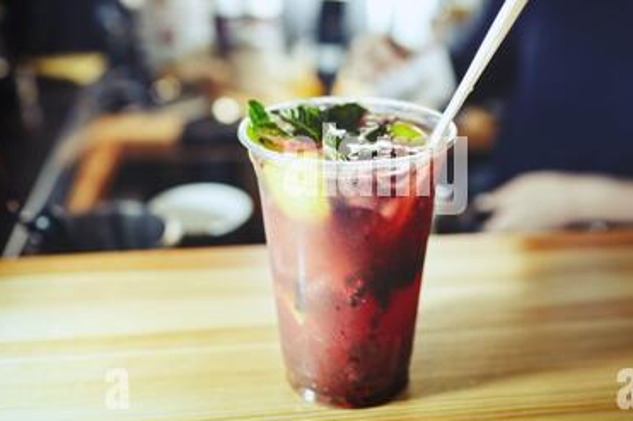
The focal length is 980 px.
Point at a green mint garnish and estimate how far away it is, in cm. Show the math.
Location: (263, 126)
Edge pixels: (248, 103), (278, 147)
Size in pixels = √((278 - 248)² + (147 - 103)²) = 53 px
Physical size ≈ 2.5 cm
Distance from the camera = focal length × physical size / size in pixels = 980 × 2.5 / 53 = 46.2 cm
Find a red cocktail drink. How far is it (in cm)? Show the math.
Location: (347, 259)
Edge pixels: (340, 403), (360, 103)
Size in pixels = √((360 - 340)² + (403 - 103)²) = 301 px
Physical size ≈ 13.6 cm
Distance from the camera = focal length × physical size / size in pixels = 980 × 13.6 / 301 = 44.3 cm
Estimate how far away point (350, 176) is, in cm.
42.6
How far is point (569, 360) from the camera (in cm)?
48.5
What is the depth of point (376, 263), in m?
0.441
